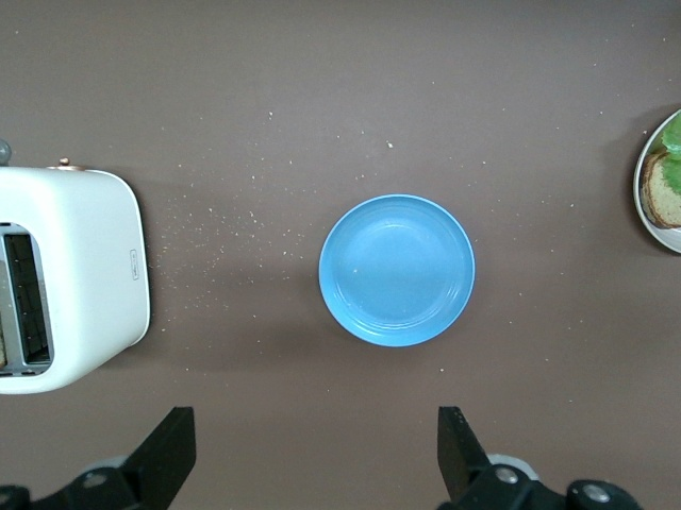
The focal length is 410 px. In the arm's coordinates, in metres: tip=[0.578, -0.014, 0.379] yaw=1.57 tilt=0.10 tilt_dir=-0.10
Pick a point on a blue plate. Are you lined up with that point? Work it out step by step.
Blue plate: pixel (396, 262)
Going straight down, the gripper lands at: (338, 254)
Offset right in the picture ≈ 0.075 m
Offset up in the picture ≈ -0.014 m
Picture right, in the arm's axes = (cos(yaw), sin(yaw)) = (cos(1.57), sin(1.57)) = (0.001, 1.000)
Picture up, in the arm's axes = (-sin(yaw), cos(yaw)) = (-1.000, 0.001)
Move = offset right * picture right + offset up * picture up = 0.075 * (0.001, 1.000) + (-0.014) * (-1.000, 0.001) = (0.014, 0.075) m
Goal = tip + move = (0.578, -0.014) + (0.014, 0.075) = (0.592, 0.061) m
Length of the move = sqrt(0.014^2 + 0.075^2) = 0.076 m
Lined up (within 0.02 m)? 0.076 >= 0.02, so no
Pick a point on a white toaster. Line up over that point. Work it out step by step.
White toaster: pixel (75, 281)
Going straight down, the gripper lands at: (338, 254)
Offset right in the picture ≈ -0.251 m
Offset up in the picture ≈ 0.004 m
Picture right, in the arm's axes = (cos(yaw), sin(yaw)) = (cos(1.57), sin(1.57)) = (0.001, 1.000)
Picture up, in the arm's axes = (-sin(yaw), cos(yaw)) = (-1.000, 0.001)
Move = offset right * picture right + offset up * picture up = -0.251 * (0.001, 1.000) + 0.004 * (-1.000, 0.001) = (-0.004, -0.251) m
Goal = tip + move = (0.578, -0.014) + (-0.004, -0.251) = (0.574, -0.265) m
Length of the move = sqrt((-0.004)^2 + (-0.251)^2) = 0.251 m
Lined up before moving (within 0.02 m)? 0.251 >= 0.02, so no
